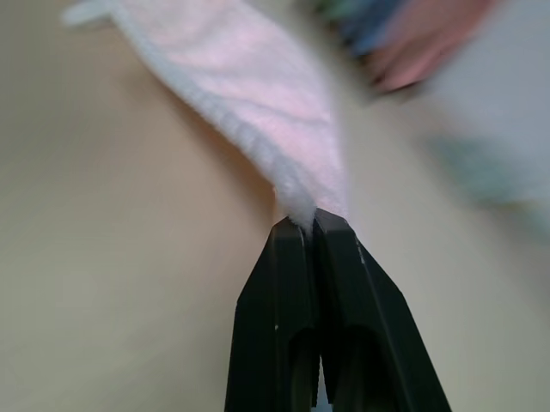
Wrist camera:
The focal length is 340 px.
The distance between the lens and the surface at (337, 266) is 65 millimeters.
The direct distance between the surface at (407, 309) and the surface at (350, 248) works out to 16 millimeters.
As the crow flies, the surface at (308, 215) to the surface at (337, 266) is 22 millimeters.
